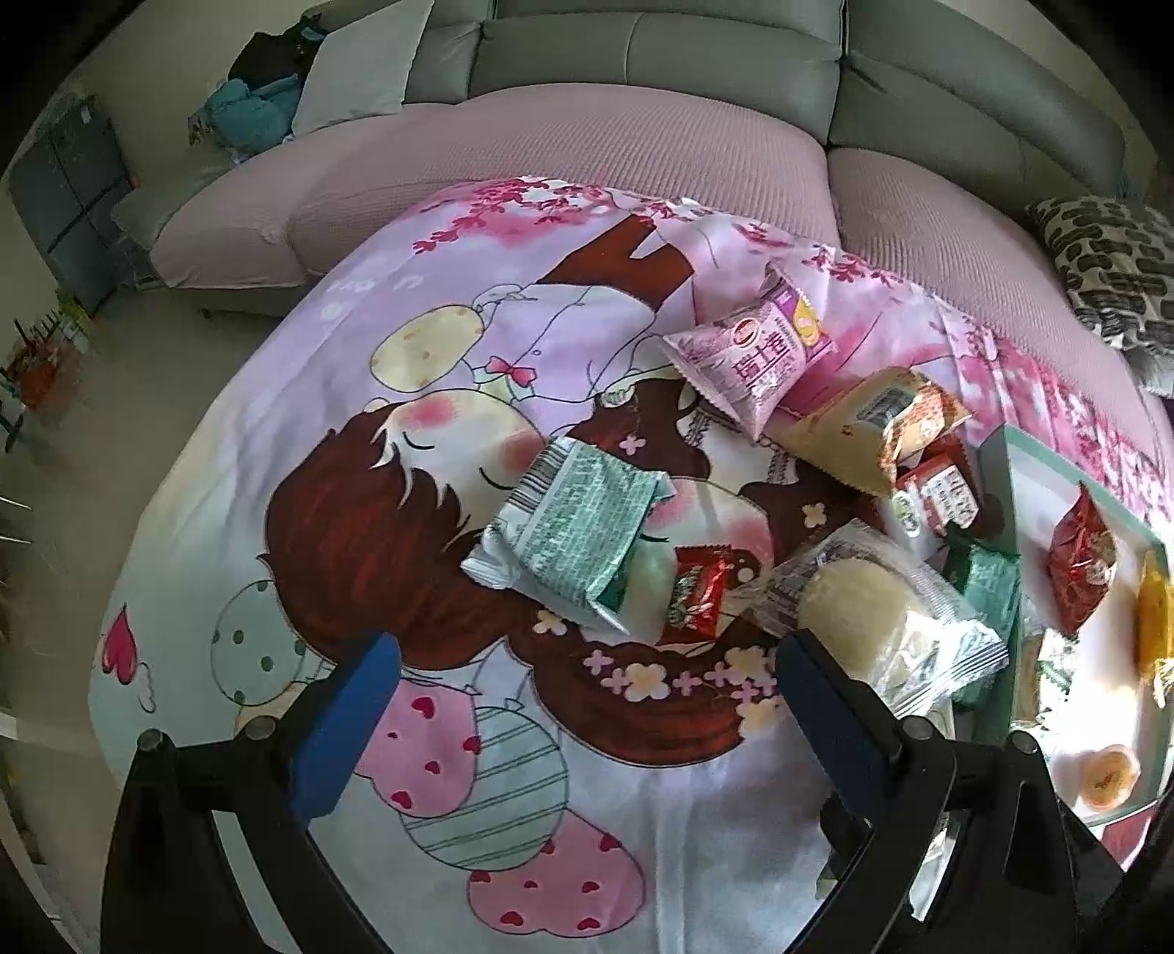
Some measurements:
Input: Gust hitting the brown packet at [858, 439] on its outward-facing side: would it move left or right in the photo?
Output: Left
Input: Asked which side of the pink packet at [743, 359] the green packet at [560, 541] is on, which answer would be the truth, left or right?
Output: Left
